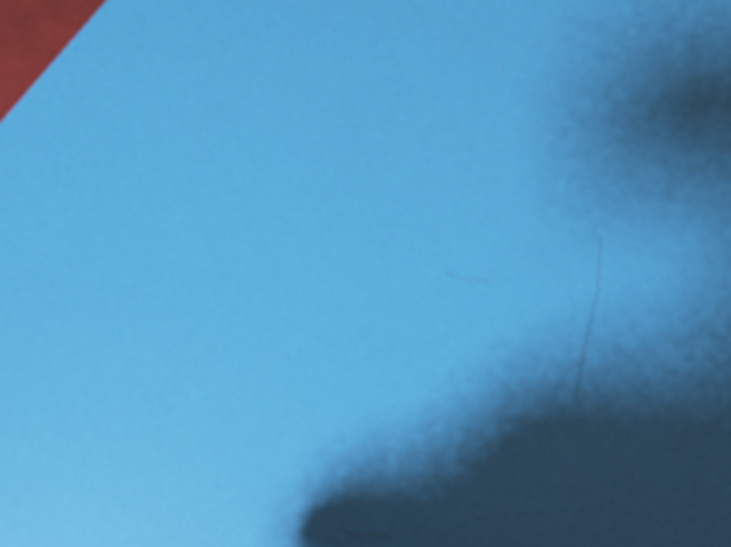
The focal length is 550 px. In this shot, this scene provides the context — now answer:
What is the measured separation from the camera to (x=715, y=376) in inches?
5.32

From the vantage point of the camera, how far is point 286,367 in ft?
0.42

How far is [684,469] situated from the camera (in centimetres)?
12.6

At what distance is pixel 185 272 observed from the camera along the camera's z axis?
13.6cm

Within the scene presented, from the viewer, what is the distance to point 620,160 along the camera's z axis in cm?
15.6

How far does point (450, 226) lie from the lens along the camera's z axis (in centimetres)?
14.5

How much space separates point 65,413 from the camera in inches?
4.77

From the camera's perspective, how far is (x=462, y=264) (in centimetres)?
14.2

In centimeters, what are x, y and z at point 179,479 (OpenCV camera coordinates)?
(-4.2, 4.7, 11.7)

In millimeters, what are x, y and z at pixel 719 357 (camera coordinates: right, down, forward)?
(89, 22, 137)

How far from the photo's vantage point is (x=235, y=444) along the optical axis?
121mm

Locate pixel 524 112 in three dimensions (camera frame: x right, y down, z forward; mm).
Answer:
(44, -42, 160)

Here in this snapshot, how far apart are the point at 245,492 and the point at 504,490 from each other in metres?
0.06
